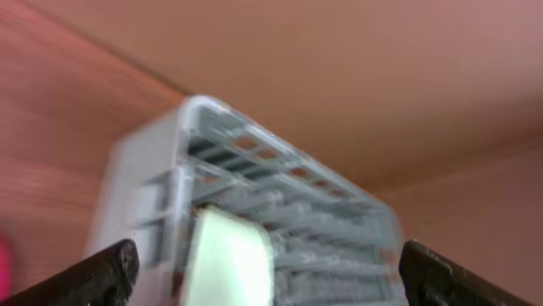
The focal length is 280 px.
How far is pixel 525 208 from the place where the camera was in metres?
0.53

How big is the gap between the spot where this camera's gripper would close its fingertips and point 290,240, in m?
0.31

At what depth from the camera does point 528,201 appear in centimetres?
53.1

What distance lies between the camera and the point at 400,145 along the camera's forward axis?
1.658ft

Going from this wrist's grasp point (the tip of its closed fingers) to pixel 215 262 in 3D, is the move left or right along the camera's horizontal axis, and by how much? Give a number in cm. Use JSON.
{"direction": "left", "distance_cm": 3.0}

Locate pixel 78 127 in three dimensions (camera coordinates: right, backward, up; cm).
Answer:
(-16.5, -23.7, 2.1)

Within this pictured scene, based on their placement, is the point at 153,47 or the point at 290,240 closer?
the point at 153,47

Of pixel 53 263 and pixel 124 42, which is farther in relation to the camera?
pixel 124 42

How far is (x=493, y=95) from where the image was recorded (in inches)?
14.95

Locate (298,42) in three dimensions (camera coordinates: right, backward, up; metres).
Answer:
(0.030, -0.283, 0.113)

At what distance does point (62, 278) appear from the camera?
0.06m

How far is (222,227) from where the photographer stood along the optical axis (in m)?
0.17

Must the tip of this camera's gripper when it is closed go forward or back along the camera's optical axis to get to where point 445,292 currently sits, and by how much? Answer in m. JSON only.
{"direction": "back", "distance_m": 0.023}

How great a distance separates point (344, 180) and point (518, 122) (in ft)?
1.03

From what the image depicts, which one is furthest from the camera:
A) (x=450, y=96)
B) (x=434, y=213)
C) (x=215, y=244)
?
(x=434, y=213)

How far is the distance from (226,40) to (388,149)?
370mm

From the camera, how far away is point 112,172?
0.24 m

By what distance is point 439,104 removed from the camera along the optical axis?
39.6 centimetres

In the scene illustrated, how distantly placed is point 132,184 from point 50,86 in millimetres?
119

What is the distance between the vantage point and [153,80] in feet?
1.04

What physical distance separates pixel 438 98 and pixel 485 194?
1.098 ft

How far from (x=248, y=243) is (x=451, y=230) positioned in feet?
1.93

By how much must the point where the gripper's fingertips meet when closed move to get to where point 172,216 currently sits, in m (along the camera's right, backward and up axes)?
(-0.058, -0.073, -0.004)

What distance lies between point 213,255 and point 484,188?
64.7 cm

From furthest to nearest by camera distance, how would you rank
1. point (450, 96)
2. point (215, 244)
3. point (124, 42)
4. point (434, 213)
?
point (434, 213)
point (450, 96)
point (124, 42)
point (215, 244)

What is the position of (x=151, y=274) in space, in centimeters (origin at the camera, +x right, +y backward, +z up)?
(-6.7, -15.7, -7.0)

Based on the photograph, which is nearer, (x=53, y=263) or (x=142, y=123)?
(x=53, y=263)
